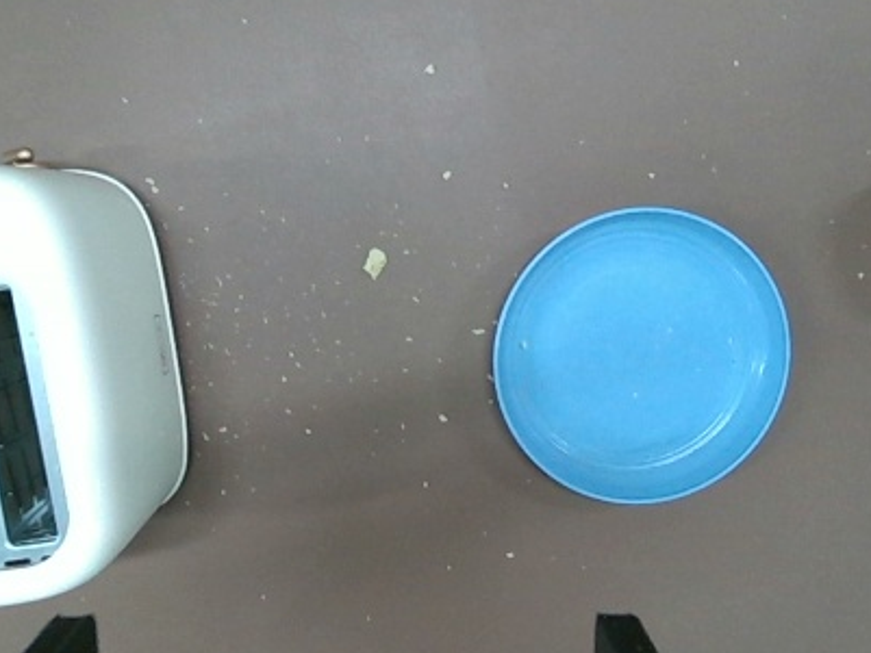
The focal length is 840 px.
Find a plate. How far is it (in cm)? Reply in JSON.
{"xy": [644, 337], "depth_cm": 56.9}
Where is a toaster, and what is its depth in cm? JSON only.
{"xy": [7, 426], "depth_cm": 43.4}
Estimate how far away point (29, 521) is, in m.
0.43
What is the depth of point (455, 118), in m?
0.55
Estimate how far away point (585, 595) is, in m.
0.59
